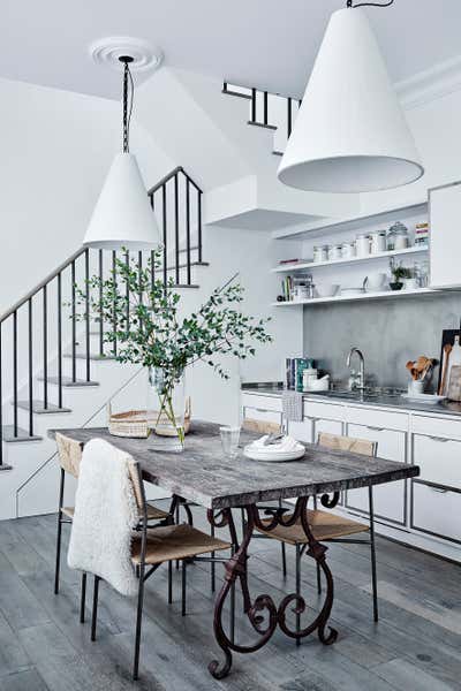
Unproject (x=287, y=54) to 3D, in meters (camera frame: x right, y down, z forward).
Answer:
(0.33, -1.70, 3.92)

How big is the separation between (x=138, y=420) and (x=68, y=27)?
213cm

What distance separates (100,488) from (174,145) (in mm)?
3347

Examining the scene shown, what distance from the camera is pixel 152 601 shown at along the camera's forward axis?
3346 millimetres

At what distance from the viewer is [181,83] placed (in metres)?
4.51

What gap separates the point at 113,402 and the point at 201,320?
3.70ft

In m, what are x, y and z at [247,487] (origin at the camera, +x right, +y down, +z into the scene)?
(0.06, 0.52, 2.44)

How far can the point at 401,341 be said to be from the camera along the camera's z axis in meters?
5.14

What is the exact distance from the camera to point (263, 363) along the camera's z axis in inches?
237

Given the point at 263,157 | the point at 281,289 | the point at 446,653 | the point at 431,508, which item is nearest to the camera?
the point at 446,653

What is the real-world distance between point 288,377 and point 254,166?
6.35 feet

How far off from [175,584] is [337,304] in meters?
3.00

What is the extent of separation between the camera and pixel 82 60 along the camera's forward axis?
4004 millimetres

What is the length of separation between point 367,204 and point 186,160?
1505mm

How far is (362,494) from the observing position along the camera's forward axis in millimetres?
4605

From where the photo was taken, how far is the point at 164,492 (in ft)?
17.9

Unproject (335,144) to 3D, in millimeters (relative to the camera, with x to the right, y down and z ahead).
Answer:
(293, -558, 1866)

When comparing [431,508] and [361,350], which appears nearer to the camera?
[431,508]

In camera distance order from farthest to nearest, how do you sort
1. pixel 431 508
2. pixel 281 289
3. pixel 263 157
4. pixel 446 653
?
pixel 281 289, pixel 263 157, pixel 431 508, pixel 446 653

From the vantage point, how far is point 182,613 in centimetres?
317

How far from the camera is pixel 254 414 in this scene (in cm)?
575

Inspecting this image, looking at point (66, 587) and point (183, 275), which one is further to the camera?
point (183, 275)

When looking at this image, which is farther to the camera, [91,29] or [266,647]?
[91,29]
